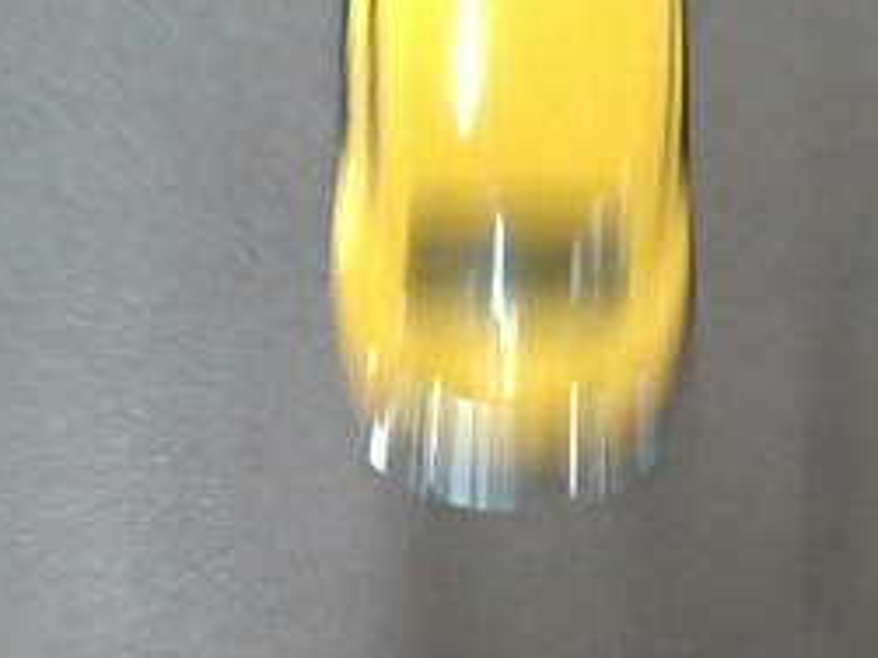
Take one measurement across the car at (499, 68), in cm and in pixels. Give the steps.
Real size ≈ 4.0 cm
Edges: (344, 68), (683, 68)
Size in the image = 683 − 344 = 339 px
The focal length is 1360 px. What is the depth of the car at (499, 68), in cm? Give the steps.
Distance from the camera = focal length × real size ÷ size in the image = 1360 × 4.0 ÷ 339 = 16.0 cm
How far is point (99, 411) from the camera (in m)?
0.186
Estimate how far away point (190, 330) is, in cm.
18.6
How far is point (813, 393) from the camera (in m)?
0.192
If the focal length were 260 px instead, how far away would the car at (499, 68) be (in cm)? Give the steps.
Distance from the camera = focal length × real size ÷ size in the image = 260 × 4.0 ÷ 339 = 3.1 cm
